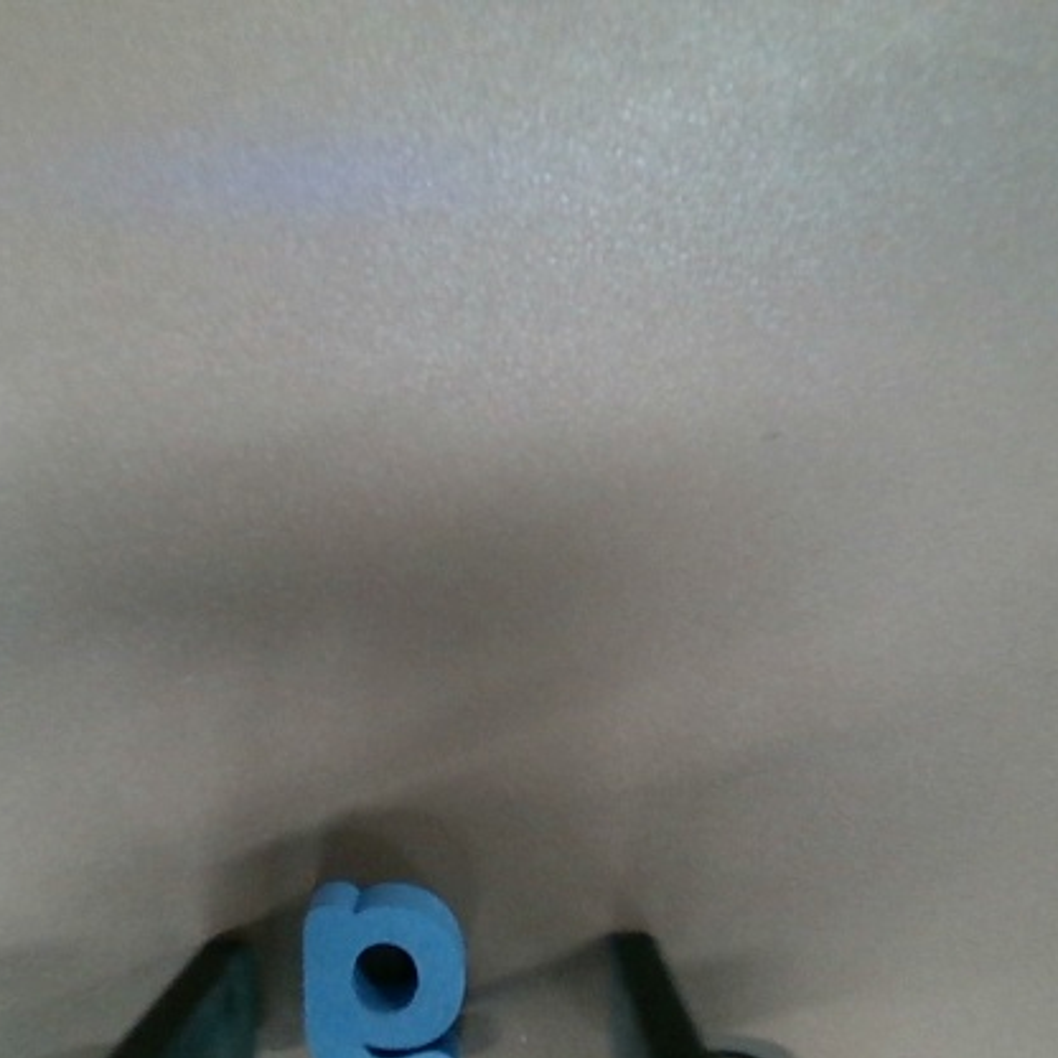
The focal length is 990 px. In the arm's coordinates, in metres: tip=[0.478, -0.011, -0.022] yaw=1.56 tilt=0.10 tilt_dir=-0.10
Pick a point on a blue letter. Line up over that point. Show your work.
Blue letter: at (382, 947)
Where the gripper would land: (429, 972)
Gap right in the picture ≈ -0.006 m
Gap up in the picture ≈ 0.012 m
Picture right, in the arm's axes = (cos(yaw), sin(yaw)) = (cos(1.56), sin(1.56)) = (0.011, 1.000)
Picture up, in the arm's axes = (-sin(yaw), cos(yaw)) = (-1.000, 0.011)
Move = gap right * picture right + gap up * picture up = -0.006 * (0.011, 1.000) + 0.012 * (-1.000, 0.011) = (-0.012, -0.006) m
New position = tip + move = (0.478, -0.011) + (-0.012, -0.006) = (0.466, -0.017) m
Distance to move = sqrt((-0.012)^2 + (-0.006)^2) = 0.013 m
Already lined up (within 0.02 m)? 0.013 < 0.02, so yes
